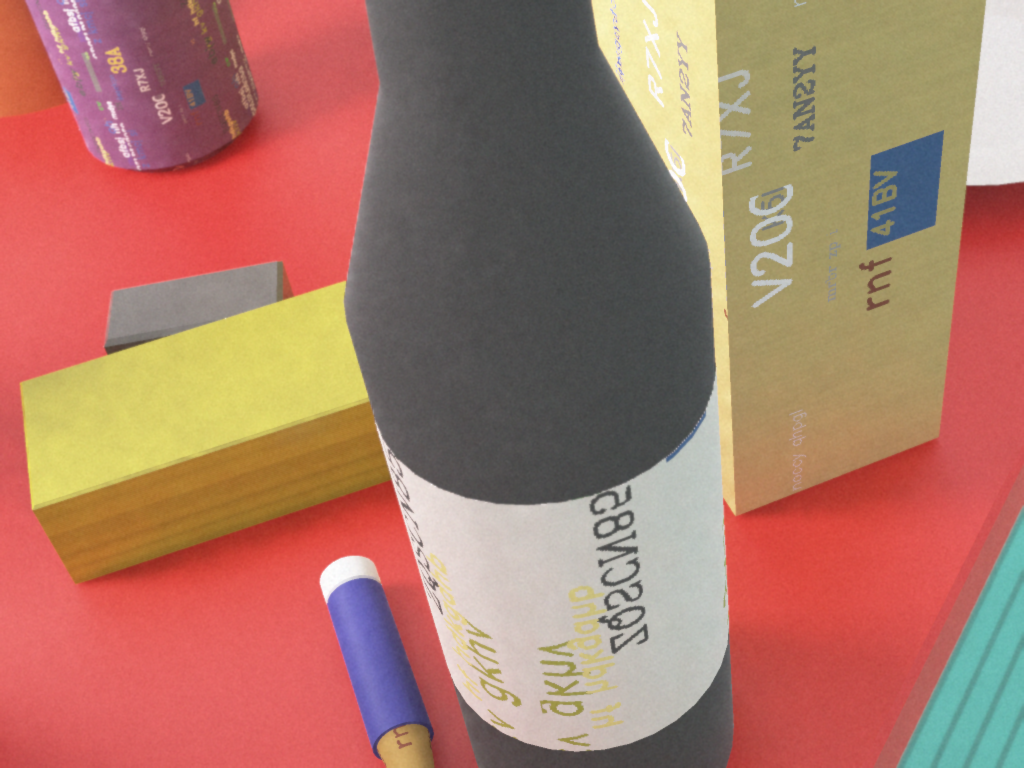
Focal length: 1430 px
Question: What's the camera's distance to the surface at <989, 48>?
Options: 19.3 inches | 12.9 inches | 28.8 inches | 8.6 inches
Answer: 19.3 inches

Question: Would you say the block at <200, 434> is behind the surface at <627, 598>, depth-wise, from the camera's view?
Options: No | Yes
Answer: Yes

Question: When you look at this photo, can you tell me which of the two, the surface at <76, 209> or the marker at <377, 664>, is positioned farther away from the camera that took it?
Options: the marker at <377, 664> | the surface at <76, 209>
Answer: the surface at <76, 209>

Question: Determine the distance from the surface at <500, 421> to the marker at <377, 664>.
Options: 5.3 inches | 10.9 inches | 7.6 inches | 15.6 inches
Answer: 5.3 inches

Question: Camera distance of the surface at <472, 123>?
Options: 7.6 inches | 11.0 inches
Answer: 7.6 inches

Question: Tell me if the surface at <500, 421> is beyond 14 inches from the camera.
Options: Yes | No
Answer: No

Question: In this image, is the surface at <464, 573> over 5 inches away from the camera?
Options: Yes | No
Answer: Yes

